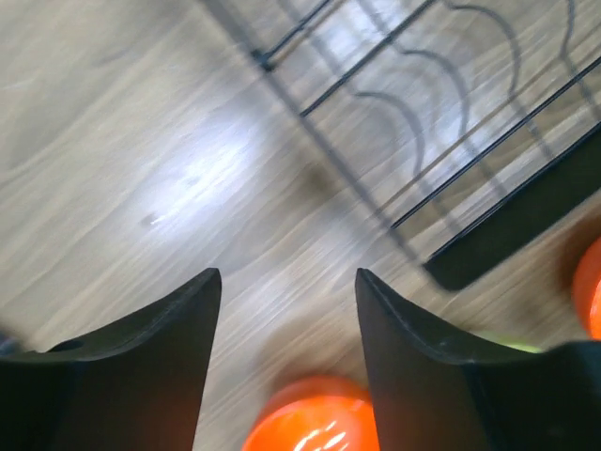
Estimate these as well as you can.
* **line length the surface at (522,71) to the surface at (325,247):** 173mm
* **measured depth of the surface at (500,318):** 281mm
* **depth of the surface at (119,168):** 245mm
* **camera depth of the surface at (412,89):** 238mm
